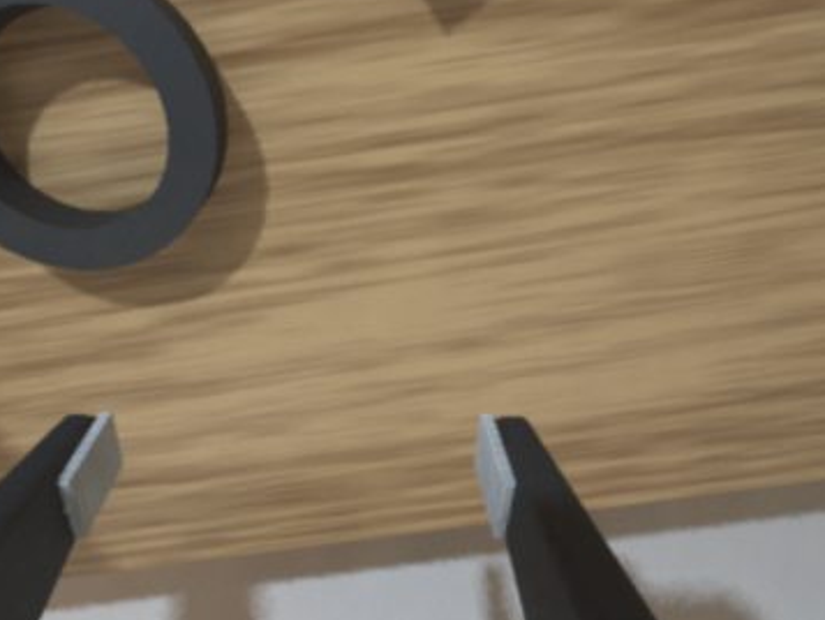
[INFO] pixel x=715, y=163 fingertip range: 0.221 m
